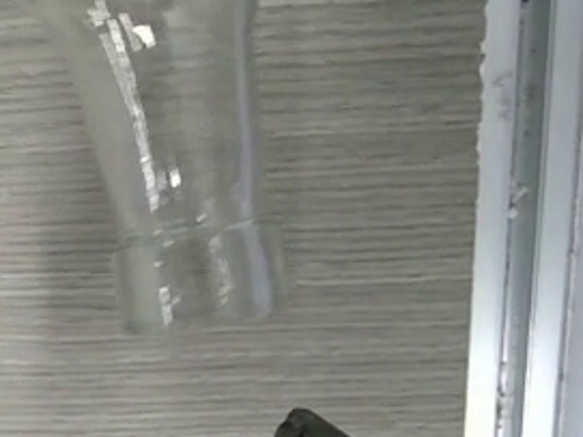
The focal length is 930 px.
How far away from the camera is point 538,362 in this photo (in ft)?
0.805

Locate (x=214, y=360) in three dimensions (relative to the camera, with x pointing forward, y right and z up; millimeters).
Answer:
(237, -20, -36)

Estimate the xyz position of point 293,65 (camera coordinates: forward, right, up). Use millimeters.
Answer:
(229, -1, 36)

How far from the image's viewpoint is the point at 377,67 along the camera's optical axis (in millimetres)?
232

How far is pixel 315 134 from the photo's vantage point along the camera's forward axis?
23.2 cm

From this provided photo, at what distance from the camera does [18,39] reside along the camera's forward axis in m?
0.219

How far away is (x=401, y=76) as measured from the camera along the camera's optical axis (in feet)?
0.763

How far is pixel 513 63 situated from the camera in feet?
0.774

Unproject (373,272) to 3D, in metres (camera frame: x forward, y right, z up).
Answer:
(0.239, 0.019, -0.014)

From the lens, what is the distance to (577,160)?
24.1 centimetres

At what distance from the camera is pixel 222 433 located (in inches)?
9.44

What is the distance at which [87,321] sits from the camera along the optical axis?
0.231 meters
